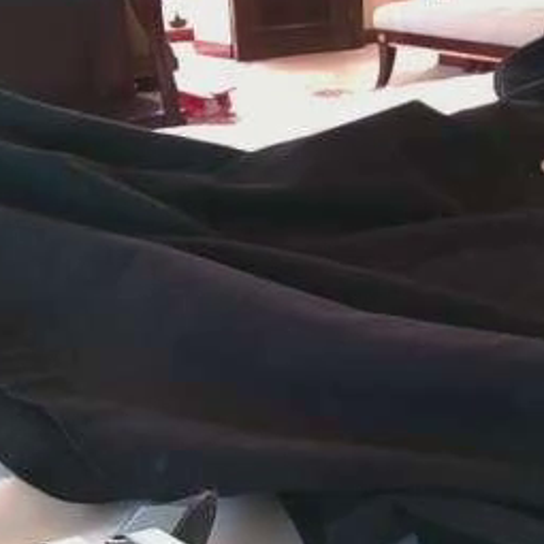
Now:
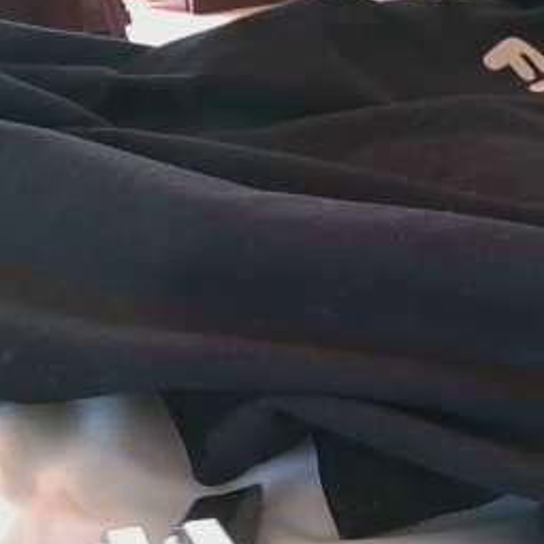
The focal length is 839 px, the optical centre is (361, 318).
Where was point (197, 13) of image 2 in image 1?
[241, 61]
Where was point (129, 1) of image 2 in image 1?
[177, 46]
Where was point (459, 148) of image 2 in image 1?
[524, 261]
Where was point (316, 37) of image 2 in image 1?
[394, 150]
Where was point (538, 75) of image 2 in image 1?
out of view
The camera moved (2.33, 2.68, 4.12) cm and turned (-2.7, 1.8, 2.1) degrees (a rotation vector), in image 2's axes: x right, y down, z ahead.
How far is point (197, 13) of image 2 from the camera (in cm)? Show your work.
Same point in image 1: (241, 61)
Lens distortion: small
Corrected for the turn = (241, 61) rotated by (2.7, -1.8, -2.1) degrees = (202, 21)
Shift in y = 21 - 13 = 8 px, too small to triangulate
Depth by eye: about 466.3 cm
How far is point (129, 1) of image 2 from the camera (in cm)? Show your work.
Same point in image 1: (177, 46)
Lens distortion: small
Corrected for the turn = (177, 46) rotated by (2.7, -1.8, -2.1) degrees = (135, 7)
Shift in x = 135 - 129 = 6 px, too small to triangulate
Depth by eye: about 498.3 cm
